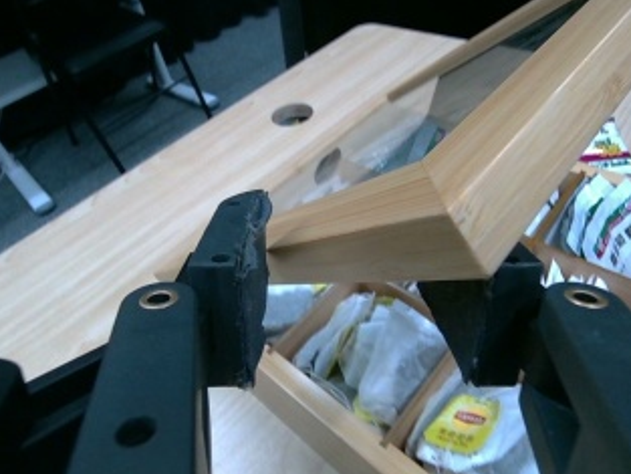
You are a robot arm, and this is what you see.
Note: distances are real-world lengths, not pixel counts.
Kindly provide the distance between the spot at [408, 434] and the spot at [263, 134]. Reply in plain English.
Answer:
About 37.6 cm, straight-line.
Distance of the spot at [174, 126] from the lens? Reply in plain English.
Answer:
185.8 cm, roughly.
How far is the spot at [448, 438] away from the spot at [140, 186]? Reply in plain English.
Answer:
Looks like 38.9 cm.
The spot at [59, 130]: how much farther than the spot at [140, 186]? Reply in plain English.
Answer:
By about 151.5 cm.
